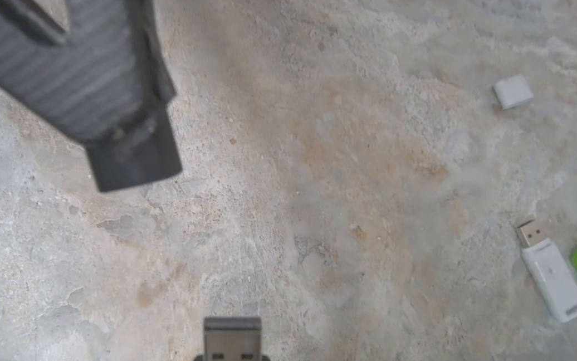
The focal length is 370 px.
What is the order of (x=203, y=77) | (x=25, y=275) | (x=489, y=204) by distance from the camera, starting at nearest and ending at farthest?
(x=25, y=275) → (x=203, y=77) → (x=489, y=204)

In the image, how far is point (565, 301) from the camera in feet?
0.778

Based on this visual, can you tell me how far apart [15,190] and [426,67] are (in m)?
0.258

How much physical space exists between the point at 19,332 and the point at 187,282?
0.089 meters

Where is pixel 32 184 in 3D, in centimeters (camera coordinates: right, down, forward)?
(-14.2, 0.2, 18.8)

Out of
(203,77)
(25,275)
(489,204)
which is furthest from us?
(489,204)

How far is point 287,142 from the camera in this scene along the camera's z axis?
0.755ft

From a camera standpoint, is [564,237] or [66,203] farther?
[564,237]

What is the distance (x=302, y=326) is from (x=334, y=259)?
1.55 inches

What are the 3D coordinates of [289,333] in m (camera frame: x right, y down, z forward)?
(-0.001, 0.078, 0.203)

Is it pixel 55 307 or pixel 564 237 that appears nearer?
pixel 55 307

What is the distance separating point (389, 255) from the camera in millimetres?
228

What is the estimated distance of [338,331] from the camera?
210mm

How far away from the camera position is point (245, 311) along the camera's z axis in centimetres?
20.0

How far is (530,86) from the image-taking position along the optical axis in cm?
27.8

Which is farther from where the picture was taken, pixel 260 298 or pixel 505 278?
pixel 505 278

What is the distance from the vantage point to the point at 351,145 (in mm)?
239

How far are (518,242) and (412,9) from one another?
15.3 centimetres

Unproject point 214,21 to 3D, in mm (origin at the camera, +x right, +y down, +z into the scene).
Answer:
(-48, -93, 239)

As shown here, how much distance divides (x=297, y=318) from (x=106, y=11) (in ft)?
0.599

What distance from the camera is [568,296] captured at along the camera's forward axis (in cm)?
23.8

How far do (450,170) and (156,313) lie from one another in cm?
19.2

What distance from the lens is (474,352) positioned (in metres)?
0.225
